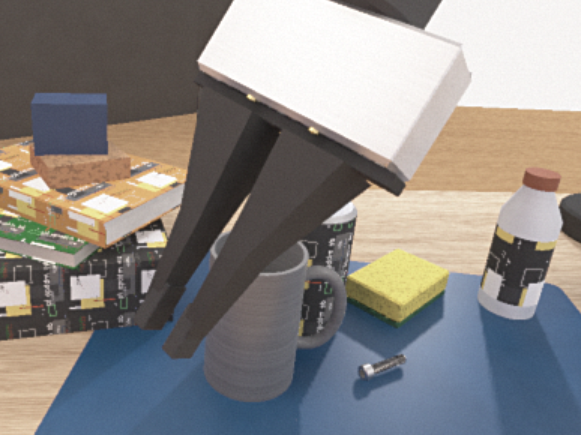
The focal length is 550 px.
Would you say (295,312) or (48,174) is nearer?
(295,312)

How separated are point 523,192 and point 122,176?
1.238 feet

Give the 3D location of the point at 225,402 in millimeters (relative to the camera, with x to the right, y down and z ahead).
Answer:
(-49, 138, 417)

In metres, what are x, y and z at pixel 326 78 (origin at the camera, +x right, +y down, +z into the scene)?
(0.014, -0.055, 0.216)

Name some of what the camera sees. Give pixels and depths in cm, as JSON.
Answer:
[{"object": "bottle", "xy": [523, 246], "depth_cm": 53.7}, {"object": "bolt", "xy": [380, 366], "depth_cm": 46.4}, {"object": "book", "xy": [74, 204], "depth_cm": 45.3}, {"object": "box", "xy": [81, 168], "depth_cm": 48.4}]

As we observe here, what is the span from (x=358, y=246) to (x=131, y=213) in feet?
0.99

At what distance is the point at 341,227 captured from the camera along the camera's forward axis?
1.470ft

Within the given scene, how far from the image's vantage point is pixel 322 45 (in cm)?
21.9

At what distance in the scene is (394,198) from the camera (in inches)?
32.49

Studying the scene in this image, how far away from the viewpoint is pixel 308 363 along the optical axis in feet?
1.54

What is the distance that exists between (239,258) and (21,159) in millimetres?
407

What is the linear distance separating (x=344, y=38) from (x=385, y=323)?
1.206ft

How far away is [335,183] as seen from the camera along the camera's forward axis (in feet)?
0.70

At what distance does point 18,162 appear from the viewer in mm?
525

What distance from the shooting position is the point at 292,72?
8.77 inches

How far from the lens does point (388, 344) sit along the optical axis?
1.663 feet
